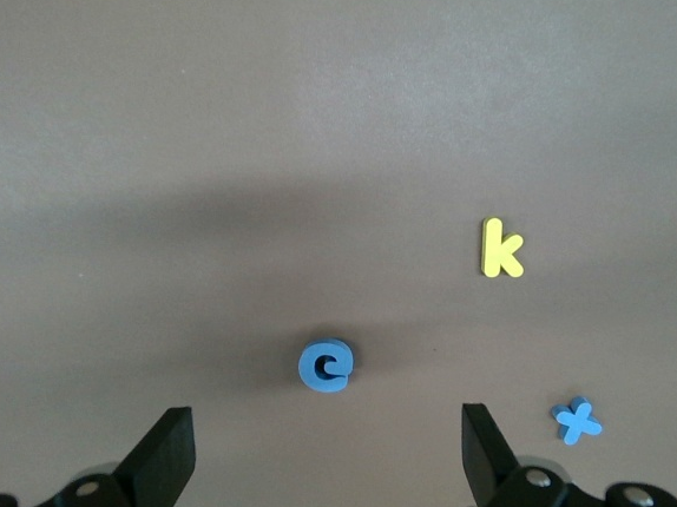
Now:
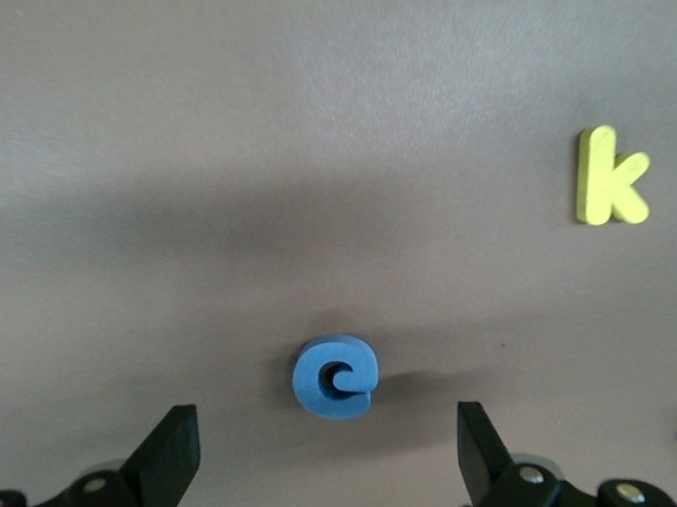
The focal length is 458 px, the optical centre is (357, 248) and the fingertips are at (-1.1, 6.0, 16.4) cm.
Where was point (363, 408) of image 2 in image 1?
[342, 385]
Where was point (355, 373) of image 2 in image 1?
[338, 363]
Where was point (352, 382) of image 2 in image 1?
[336, 368]
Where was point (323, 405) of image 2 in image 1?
[316, 382]
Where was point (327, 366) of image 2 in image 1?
[320, 357]
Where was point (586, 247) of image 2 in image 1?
[487, 289]
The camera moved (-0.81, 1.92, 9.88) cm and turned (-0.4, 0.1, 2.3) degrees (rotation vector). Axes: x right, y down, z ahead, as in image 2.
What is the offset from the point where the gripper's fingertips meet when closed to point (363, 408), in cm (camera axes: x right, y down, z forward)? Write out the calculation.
In image 1: (342, 385)
Lens distortion: small
Without the rotation = (342, 385) rotated by (0.4, -0.1, -2.3) degrees = (347, 382)
Disparity in y = 382 − 408 = -26 px
Pixels from centre = 382 − 248 = 134 px
Depth = (focal length × move down − pixels from centre × move ahead) ÷ disparity = (458 × 1.92 − 134 × 9.88) ÷ (-26) = (879.36 − 1323.92) ÷ (-26) = -444.56 ÷ (-26) = 17.1 cm
Right of the camera = (x − centre x) × depth ÷ focal length = (363 − 357) × 17.1 ÷ 458 = 0.2 cm
Down from the camera = (y − centre y) × depth ÷ focal length = (408 − 248) × 17.1 ÷ 458 = 6.0 cm
From the fingertips = (right, down, depth) − fingertips = (0.2, 6.0, 17.1) − (-1.1, 6.0, 16.4) = (1.3, 0.0, 0.7) cm
Between the fingers? maybe
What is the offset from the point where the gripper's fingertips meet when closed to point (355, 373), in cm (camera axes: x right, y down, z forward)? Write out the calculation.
In image 1: (338, 363)
Lens distortion: small
Without the rotation = (338, 363) rotated by (0.4, -0.1, -2.3) degrees = (342, 360)
Disparity in x = 342 − 355 = -13 px
Pixels from centre = 342 − 357 = -15 px
Depth = (focal length × move right − pixels from centre × move ahead) ÷ disparity = (458 × (-0.81) − (-15) × 9.88) ÷ (-13) = (-370.98 − (-148.2)) ÷ (-13) = -222.78 ÷ (-13) = 17.1 cm
Right of the camera = (x − centre x) × depth ÷ focal length = (355 − 357) × 17.1 ÷ 458 = -0.1 cm
Down from the camera = (y − centre y) × depth ÷ focal length = (373 − 248) × 17.1 ÷ 458 = 4.7 cm
From the fingertips = (right, down, depth) − fingertips = (-0.1, 4.7, 17.1) − (-1.1, 6.0, 16.4) = (1.0, -1.3, 0.7) cm
Between the fingers? maybe
